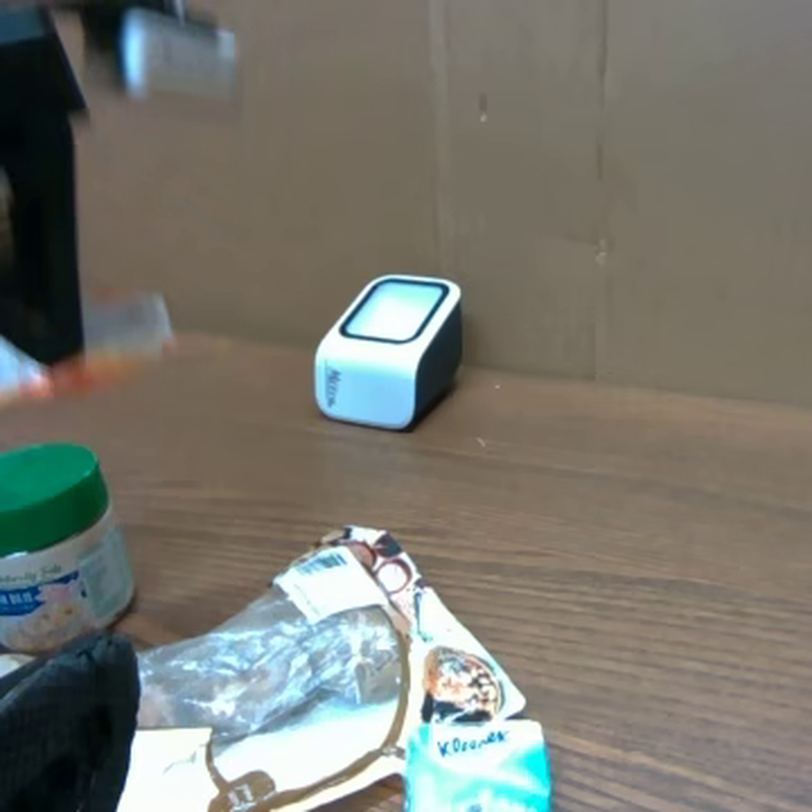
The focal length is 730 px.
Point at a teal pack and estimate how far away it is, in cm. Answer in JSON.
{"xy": [474, 763], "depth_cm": 26.6}
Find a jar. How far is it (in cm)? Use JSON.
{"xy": [23, 504], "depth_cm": 32.8}
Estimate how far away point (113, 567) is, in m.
0.369
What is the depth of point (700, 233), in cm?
57.7
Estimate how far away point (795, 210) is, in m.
0.548
